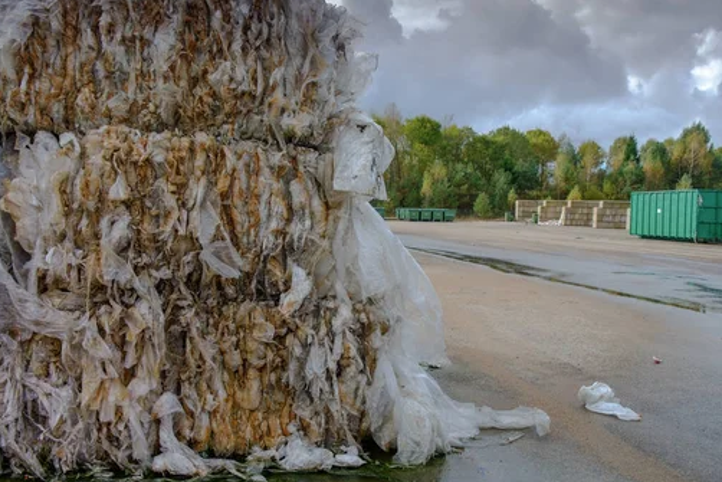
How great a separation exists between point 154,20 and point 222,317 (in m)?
1.38

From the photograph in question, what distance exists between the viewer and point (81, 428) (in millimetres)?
2772

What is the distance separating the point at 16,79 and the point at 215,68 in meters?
0.85

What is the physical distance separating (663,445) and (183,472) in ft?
7.89

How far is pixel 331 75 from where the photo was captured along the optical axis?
3161 millimetres

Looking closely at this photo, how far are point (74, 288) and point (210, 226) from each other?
0.63m

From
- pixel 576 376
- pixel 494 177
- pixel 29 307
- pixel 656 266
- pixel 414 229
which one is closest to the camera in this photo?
pixel 29 307

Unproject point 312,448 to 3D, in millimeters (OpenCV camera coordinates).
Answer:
(-217, 934, 2954)

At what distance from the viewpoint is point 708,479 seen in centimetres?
295

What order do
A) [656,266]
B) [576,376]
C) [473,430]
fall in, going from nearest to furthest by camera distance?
[473,430]
[576,376]
[656,266]

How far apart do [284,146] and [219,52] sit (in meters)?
0.52

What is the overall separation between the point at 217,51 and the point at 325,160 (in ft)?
2.29

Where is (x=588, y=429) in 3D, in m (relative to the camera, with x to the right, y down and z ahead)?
(1.26, 1.04, 3.60)

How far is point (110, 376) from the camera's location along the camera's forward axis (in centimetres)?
279

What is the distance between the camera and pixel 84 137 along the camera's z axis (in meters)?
2.93

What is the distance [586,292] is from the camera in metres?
9.37

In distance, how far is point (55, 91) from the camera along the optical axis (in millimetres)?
2954

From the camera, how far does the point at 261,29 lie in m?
3.06

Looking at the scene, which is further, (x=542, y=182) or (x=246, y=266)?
(x=542, y=182)

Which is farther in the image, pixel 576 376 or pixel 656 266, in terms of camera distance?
pixel 656 266

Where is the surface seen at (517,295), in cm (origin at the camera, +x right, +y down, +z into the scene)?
(209, 73, 877)

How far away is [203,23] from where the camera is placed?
119 inches

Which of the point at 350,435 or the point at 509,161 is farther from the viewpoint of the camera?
the point at 509,161
